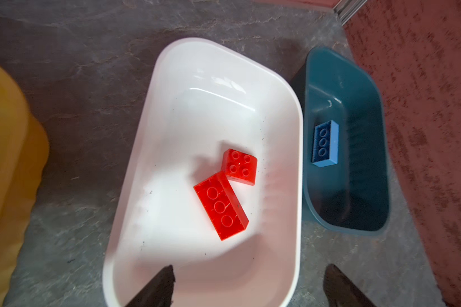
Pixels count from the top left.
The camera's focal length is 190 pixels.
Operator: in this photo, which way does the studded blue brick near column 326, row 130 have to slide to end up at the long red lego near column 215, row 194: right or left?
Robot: left
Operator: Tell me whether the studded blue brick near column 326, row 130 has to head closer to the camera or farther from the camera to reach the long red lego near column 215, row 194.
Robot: closer
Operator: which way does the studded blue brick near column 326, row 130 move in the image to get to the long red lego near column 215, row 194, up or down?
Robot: down
